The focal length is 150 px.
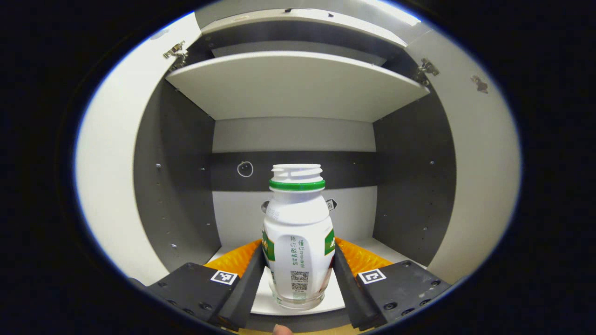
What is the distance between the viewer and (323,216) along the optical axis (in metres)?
0.100

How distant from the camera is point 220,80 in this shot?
21.1 cm

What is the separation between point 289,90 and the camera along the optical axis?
0.905 feet

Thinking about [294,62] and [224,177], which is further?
[224,177]

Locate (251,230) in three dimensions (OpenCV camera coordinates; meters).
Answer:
(-0.129, 0.194, 0.377)

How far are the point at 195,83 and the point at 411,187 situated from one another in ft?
1.796

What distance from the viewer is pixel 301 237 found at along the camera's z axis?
0.290 ft

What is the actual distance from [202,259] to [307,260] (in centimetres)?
32.5

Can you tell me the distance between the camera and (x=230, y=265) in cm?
8.2

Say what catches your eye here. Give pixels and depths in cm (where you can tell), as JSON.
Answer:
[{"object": "white shelf", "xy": [260, 304]}, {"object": "white bottle", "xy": [298, 242], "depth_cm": 8.9}]

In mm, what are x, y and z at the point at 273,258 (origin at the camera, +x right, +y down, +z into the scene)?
(-18, 76, 93)

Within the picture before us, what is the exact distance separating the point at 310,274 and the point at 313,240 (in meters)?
0.038

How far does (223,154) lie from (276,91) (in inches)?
9.41

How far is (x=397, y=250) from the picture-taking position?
28.6 centimetres

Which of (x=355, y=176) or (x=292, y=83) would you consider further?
(x=355, y=176)

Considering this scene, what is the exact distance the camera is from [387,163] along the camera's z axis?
0.384 m

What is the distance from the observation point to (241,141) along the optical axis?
39.0 centimetres

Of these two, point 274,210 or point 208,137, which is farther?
point 208,137
